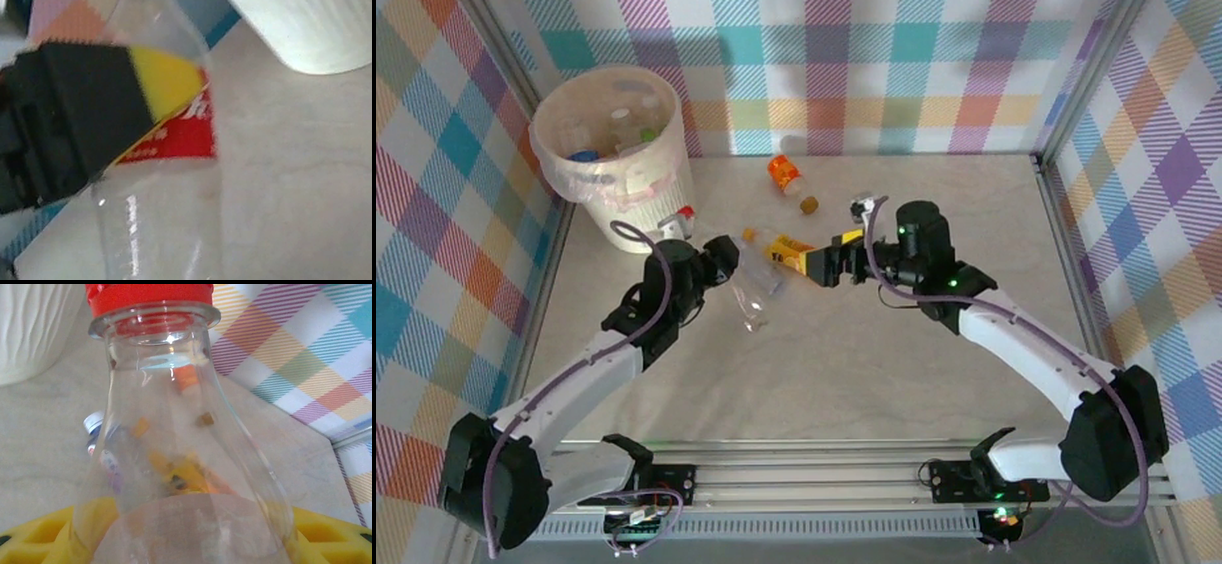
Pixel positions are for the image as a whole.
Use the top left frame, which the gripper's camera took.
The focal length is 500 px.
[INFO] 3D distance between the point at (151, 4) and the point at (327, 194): 24.6 centimetres
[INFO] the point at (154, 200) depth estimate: 22.8 centimetres
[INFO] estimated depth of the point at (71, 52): 21.2 centimetres
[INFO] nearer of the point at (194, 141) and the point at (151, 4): the point at (194, 141)
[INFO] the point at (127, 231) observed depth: 22.9 centimetres
